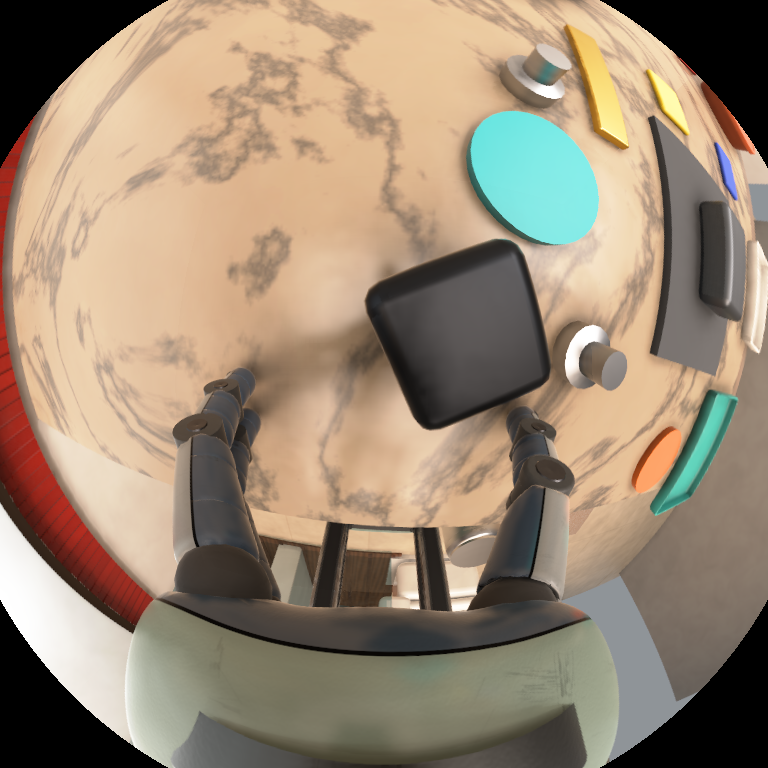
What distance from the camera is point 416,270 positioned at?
65 mm

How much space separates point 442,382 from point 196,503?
6.8cm

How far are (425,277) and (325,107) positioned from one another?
11.8 centimetres

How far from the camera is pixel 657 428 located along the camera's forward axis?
0.146m

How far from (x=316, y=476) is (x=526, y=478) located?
0.409 ft

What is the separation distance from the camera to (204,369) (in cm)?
13.1

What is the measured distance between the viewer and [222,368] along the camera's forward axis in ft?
0.428

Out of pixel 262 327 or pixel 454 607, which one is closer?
pixel 262 327

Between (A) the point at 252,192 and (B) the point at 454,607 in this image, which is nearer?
(A) the point at 252,192

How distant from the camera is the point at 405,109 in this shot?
79 millimetres

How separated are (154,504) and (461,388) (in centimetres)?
170.4

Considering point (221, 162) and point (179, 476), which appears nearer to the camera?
point (179, 476)

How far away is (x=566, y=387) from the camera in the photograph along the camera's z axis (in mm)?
132

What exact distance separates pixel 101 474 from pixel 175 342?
1.299 metres

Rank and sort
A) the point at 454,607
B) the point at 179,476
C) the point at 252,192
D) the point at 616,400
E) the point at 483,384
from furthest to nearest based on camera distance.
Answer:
the point at 454,607, the point at 616,400, the point at 252,192, the point at 483,384, the point at 179,476

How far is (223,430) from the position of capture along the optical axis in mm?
71

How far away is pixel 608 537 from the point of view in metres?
1.635

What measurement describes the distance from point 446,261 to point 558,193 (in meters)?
0.095

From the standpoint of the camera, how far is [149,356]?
0.127 m

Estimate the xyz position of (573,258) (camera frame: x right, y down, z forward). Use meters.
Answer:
(0.101, -0.067, 0.105)

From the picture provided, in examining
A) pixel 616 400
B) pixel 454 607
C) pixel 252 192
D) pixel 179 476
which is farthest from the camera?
pixel 454 607

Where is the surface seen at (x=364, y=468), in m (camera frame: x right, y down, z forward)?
(-0.012, 0.051, 0.153)

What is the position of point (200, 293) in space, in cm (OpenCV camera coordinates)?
(-9.9, -4.9, 11.4)
